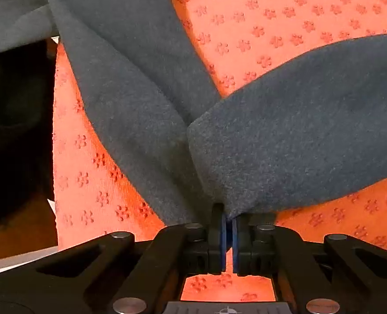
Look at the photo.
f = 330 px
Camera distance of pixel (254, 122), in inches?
8 in.
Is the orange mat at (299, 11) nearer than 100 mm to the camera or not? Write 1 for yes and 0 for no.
0
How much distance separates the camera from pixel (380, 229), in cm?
21 cm from the camera.
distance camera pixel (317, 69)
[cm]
Roughly 20 cm from the viewpoint.
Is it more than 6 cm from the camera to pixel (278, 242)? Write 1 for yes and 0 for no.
1
